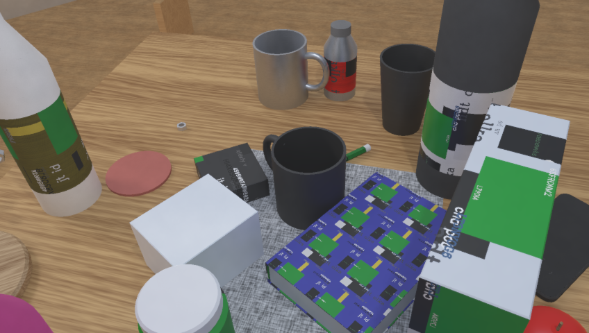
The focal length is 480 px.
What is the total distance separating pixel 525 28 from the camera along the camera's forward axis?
0.449 meters

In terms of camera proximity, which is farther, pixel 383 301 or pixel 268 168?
pixel 268 168

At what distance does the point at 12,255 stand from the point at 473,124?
0.528m

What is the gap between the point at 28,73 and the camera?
1.606ft

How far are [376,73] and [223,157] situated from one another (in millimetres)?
333

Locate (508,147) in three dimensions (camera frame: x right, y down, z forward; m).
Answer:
(0.149, -0.013, 0.337)

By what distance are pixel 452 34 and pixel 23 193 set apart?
0.562 meters

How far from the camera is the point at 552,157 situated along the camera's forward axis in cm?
32.7

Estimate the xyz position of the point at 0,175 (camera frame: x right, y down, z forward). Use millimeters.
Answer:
(-1096, 35, 1803)

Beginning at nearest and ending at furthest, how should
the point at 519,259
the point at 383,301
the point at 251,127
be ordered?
the point at 519,259 → the point at 383,301 → the point at 251,127

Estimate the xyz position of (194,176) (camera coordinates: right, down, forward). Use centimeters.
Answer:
(-13.4, 1.3, 64.8)

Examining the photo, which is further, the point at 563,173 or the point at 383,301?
the point at 563,173

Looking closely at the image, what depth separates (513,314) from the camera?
0.800 feet

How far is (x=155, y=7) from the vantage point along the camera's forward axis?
226.1cm

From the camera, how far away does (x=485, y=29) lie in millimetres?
447

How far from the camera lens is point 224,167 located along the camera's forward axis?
0.613m

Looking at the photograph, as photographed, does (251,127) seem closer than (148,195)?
No

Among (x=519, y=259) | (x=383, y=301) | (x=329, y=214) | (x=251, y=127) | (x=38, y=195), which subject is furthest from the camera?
(x=251, y=127)

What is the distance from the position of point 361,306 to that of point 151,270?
9.34 inches

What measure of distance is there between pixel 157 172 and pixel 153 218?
0.167 meters

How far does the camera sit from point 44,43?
8.524ft

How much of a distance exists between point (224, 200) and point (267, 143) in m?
0.110

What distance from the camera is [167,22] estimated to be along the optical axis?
2.333 meters
